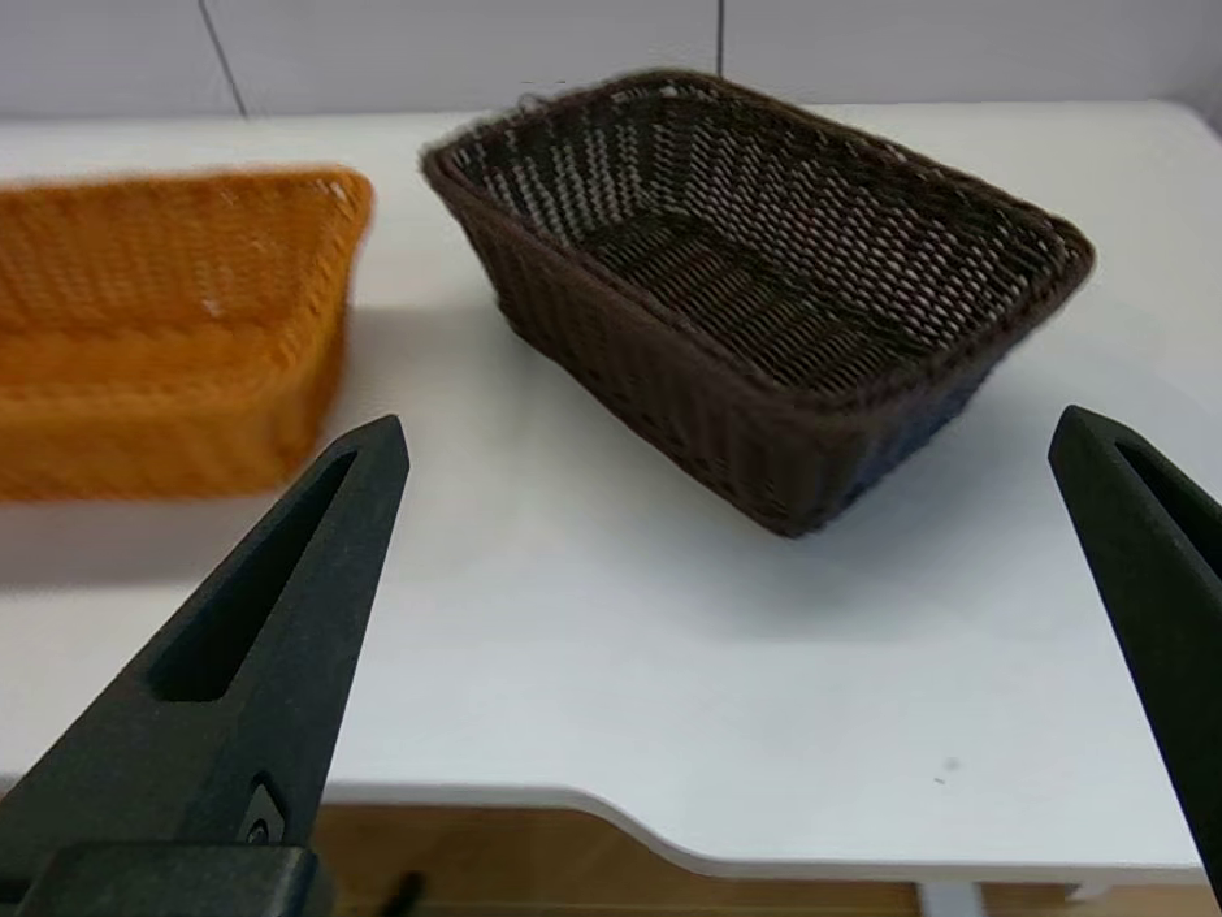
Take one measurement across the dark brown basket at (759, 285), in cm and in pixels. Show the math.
True size ≈ 18.1 cm
Edge pixels: (605, 406), (830, 119)
Size in the image = √((830 - 605)² + (406 - 119)²) = 365 px
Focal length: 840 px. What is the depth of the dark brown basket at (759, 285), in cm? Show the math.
Depth = focal length × true size / size in the image = 840 × 18.1 / 365 = 41.7 cm
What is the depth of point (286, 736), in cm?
8.3
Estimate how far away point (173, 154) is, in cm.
64.6
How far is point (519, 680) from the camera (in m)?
0.299
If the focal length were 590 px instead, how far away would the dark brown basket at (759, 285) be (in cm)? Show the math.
Depth = focal length × true size / size in the image = 590 × 18.1 / 365 = 29.3 cm
